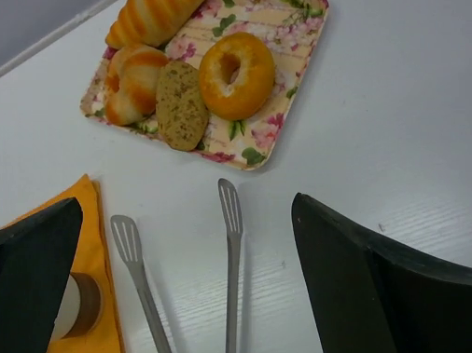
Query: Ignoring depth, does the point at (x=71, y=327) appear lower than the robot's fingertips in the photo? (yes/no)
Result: Yes.
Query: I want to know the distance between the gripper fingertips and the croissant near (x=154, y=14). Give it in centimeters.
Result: 37.1
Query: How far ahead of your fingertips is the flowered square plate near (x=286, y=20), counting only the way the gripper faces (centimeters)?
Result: 30.8
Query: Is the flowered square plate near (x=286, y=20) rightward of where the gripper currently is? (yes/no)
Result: Yes.
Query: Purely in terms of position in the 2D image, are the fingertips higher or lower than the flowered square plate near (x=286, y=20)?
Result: Lower.
